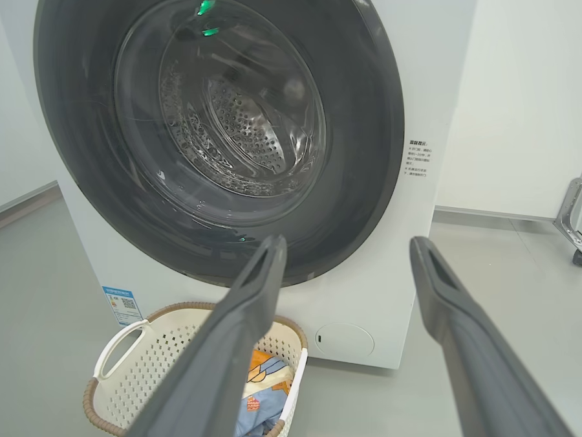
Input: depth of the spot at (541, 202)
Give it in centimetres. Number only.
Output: 92.7
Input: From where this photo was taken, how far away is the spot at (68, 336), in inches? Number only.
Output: 28.0
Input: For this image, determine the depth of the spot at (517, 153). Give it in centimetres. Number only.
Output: 88.6
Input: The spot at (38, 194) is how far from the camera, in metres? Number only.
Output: 1.229
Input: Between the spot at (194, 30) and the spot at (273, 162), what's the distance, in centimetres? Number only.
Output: 17.9
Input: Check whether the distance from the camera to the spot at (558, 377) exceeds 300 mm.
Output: yes
